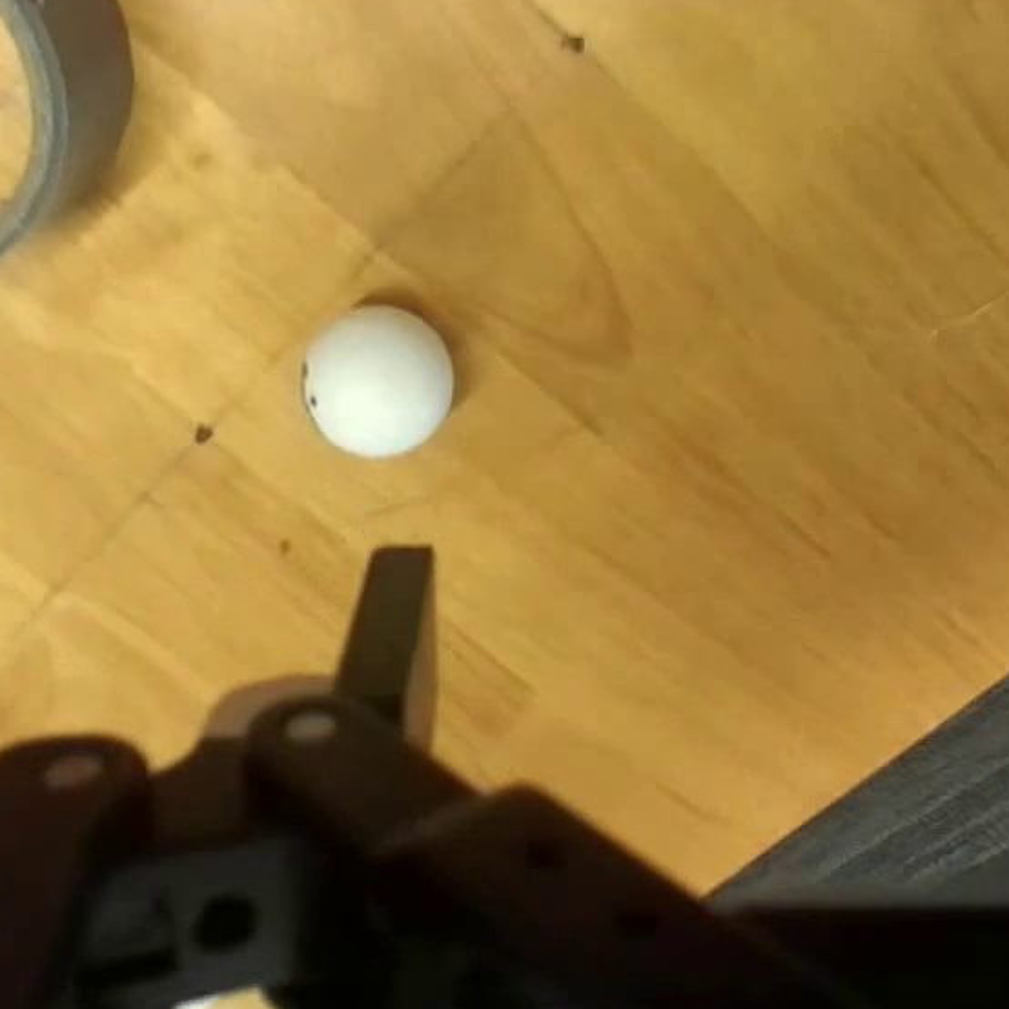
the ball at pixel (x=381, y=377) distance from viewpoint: 34 cm
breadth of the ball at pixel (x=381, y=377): 4 cm
